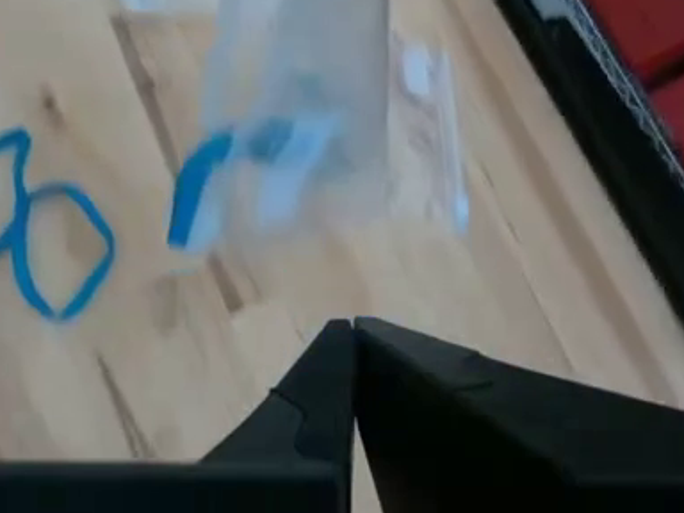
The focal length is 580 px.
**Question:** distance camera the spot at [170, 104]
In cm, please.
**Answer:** 33.3

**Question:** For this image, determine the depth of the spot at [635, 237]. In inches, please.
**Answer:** 19.7

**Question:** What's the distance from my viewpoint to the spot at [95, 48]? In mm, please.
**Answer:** 322

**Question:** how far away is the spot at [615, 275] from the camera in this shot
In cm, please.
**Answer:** 47.0

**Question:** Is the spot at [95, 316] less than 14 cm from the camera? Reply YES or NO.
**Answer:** NO

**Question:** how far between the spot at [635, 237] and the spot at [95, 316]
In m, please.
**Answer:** 0.431

